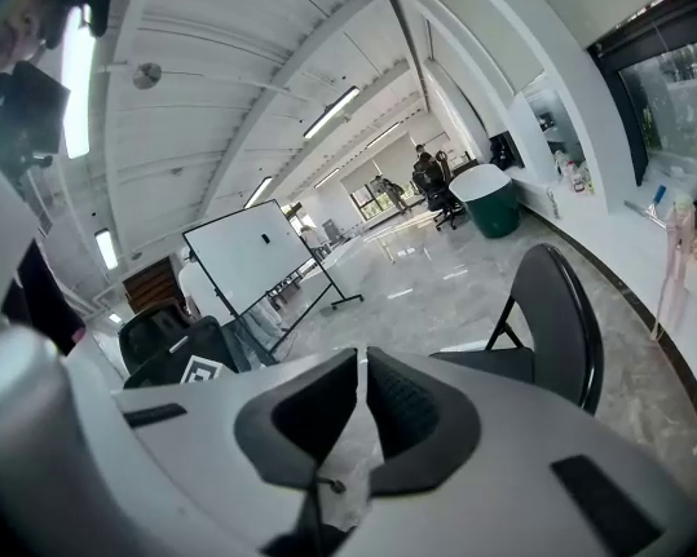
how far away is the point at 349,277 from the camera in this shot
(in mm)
Somewhere near 2973 mm.
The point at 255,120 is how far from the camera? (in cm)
It's roughly 192.2 cm from the lens.
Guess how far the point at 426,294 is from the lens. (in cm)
About 184.8 cm.
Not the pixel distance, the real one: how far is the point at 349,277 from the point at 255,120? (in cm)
It's about 256.5 cm.
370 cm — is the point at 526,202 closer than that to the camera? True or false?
True
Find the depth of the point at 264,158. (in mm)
Looks like 3303 mm.
